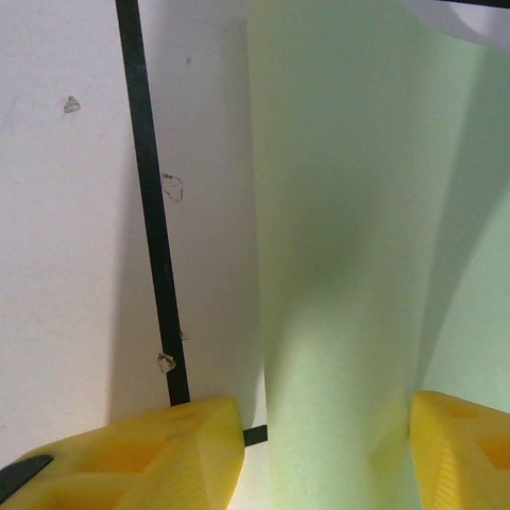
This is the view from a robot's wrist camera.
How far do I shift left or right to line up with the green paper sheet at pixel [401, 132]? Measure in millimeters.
19 mm right.
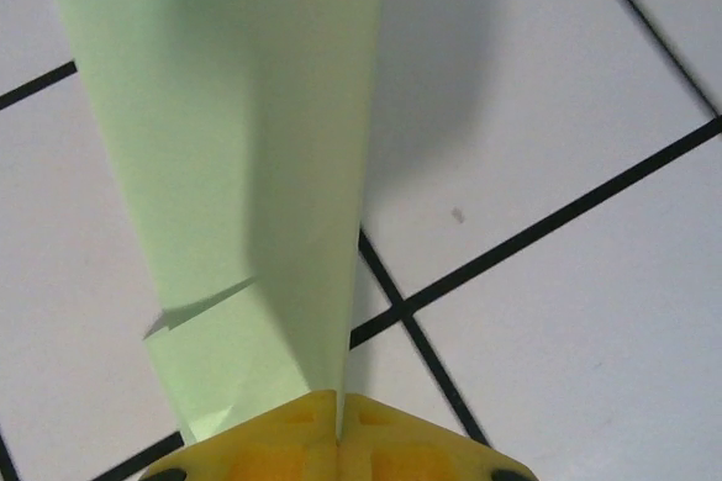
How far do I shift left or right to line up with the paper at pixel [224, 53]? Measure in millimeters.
29 mm left.
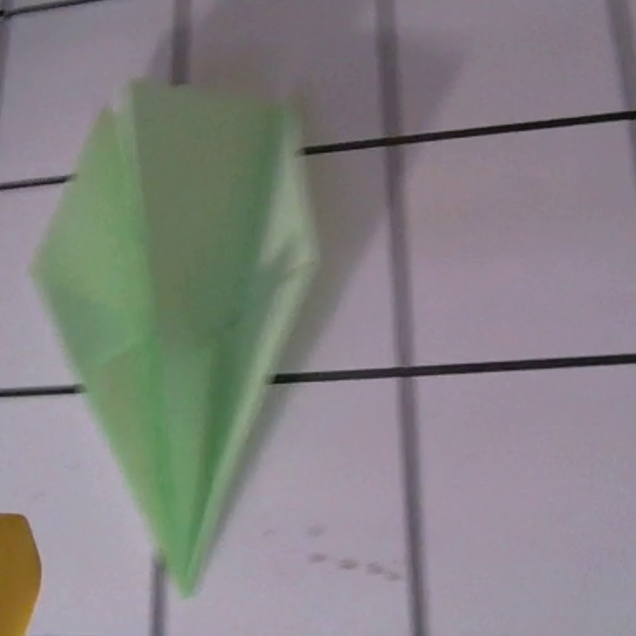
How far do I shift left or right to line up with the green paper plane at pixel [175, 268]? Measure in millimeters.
67 mm left.
